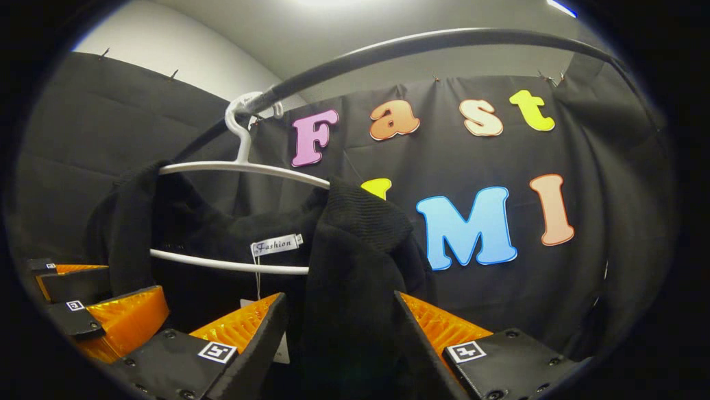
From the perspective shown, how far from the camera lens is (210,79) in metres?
1.52

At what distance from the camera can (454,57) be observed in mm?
1819

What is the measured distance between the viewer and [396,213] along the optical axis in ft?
0.65

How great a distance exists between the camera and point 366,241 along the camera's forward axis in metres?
0.17

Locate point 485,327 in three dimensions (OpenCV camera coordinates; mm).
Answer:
(418, 445, 480)

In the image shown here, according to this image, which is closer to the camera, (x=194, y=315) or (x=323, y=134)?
(x=194, y=315)

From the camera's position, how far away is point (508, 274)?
0.52 m

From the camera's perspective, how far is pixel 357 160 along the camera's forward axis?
2.986ft

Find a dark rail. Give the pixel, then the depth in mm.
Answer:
[421,44], 115 mm

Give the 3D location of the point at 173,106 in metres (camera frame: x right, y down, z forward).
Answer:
(-0.922, -0.560, 0.727)

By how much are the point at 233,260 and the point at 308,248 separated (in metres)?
0.08

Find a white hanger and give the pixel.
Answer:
(242, 147)

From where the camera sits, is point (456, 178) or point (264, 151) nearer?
point (456, 178)

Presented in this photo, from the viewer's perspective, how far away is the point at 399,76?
2.28 metres

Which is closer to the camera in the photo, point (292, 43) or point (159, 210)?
point (159, 210)

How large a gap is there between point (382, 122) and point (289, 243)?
892mm

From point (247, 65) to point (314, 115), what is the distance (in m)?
1.83

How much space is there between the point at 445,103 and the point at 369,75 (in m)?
1.91

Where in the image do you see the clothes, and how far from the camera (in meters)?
(352, 274), 0.160 meters

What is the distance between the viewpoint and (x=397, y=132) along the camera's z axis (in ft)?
2.93
